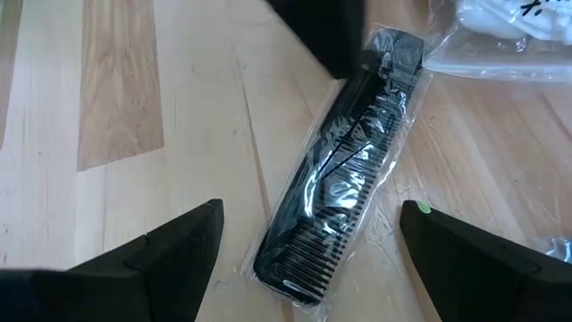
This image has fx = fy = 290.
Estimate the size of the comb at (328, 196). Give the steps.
Actual size ≈ 12.4 cm
Endpoints: (281, 293), (409, 35)
Size in pixels = √((409 - 281)² + (293 - 35)²) = 288 px
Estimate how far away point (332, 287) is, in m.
0.106
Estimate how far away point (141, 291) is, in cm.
5.8
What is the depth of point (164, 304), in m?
0.066
